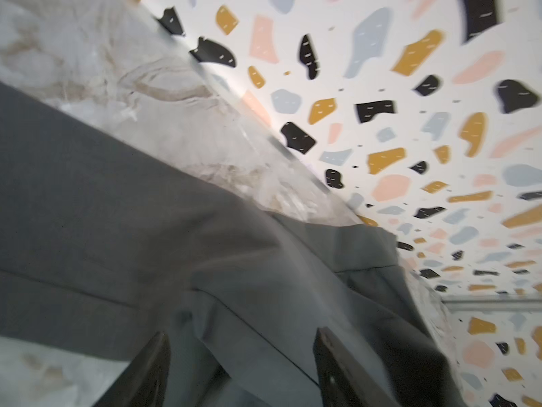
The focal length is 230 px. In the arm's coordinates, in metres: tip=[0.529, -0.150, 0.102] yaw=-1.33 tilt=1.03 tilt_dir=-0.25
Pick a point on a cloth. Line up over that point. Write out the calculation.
Cloth: at (61, 211)
Where the gripper would land: (161, 335)
Offset right in the picture ≈ -0.071 m
Offset up in the picture ≈ 0.067 m
Picture right, in the arm's axes = (cos(yaw), sin(yaw)) = (cos(-1.33), sin(-1.33)) = (0.238, -0.971)
Picture up, in the arm's axes = (-sin(yaw), cos(yaw)) = (0.971, 0.238)
Move = offset right × picture right + offset up × picture up = -0.071 × (0.238, -0.971) + 0.067 × (0.971, 0.238) = (0.048, 0.085) m
Target = tip + move = (0.529, -0.150) + (0.048, 0.085) = (0.577, -0.065) m
Distance to move = √(0.048² + 0.085²) = 0.098 m
Lined up before moving (within 0.02 m)? 0.098 ≥ 0.02, so no
